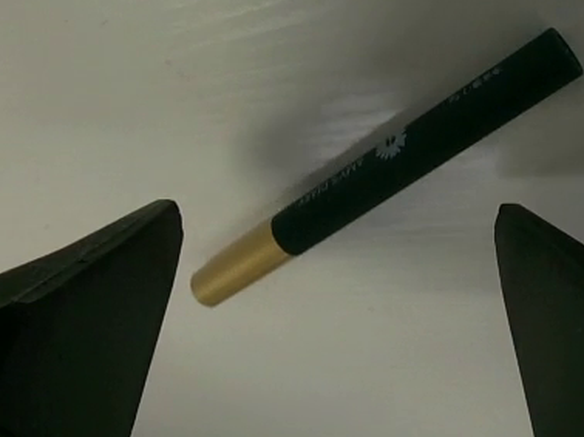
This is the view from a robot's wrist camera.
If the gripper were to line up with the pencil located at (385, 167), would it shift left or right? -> right
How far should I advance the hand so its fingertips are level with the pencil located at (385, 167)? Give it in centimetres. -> 1.2 centimetres
